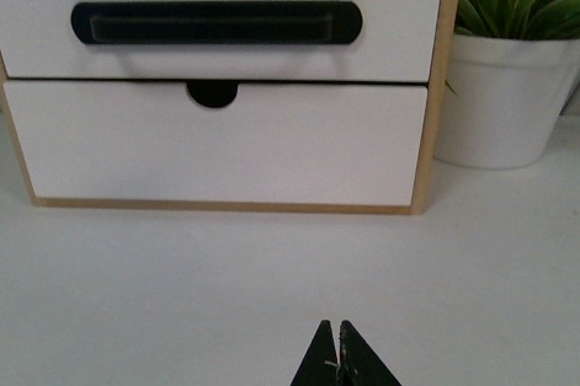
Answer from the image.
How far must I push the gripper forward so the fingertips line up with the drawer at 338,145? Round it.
11 in
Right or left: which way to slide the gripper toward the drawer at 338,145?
right
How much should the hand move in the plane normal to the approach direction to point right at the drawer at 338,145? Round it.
right 1 in / down 3 in
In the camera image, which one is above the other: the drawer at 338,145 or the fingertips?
the drawer at 338,145
